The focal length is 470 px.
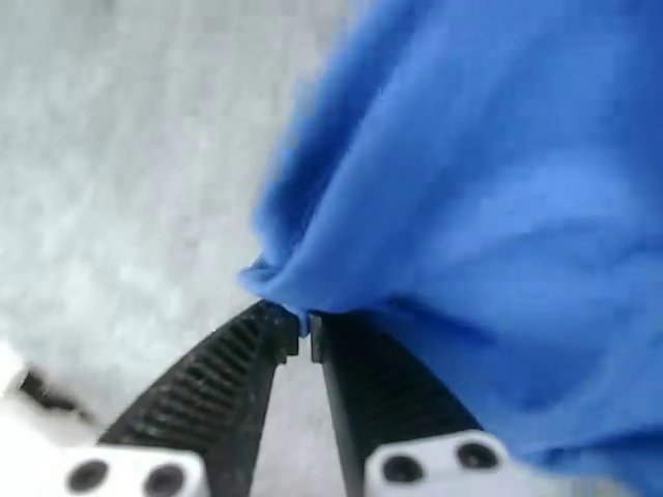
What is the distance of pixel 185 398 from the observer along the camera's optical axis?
91 mm

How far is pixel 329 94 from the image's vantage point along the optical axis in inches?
3.68

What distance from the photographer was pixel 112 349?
0.542 feet

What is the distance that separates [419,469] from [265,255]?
0.064m

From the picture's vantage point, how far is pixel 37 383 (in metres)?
0.191

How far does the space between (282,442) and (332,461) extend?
0.019 m

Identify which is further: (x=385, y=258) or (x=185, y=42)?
(x=385, y=258)

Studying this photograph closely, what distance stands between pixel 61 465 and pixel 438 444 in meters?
0.060

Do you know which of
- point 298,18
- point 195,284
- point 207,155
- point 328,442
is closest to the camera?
point 298,18

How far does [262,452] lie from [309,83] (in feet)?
0.482

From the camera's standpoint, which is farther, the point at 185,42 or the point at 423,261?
the point at 423,261

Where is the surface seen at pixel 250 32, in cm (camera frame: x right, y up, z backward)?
(-1.5, 4.0, -9.0)

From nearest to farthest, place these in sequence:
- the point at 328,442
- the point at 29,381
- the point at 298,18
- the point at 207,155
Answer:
the point at 298,18, the point at 207,155, the point at 328,442, the point at 29,381

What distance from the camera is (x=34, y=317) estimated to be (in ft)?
0.543

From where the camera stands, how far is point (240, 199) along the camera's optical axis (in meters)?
0.113

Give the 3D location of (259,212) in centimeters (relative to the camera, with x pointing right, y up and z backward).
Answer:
(-1.6, 0.7, -11.4)

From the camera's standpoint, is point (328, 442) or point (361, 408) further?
point (328, 442)

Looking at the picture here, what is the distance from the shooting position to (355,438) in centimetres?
8.3

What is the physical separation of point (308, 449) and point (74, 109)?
13.4 cm

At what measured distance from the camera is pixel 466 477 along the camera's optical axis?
72 mm

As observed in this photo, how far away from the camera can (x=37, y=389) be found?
194 millimetres

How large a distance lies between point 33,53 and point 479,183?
10.3 centimetres

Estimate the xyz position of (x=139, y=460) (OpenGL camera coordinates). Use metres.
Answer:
(-0.029, -0.034, -0.074)
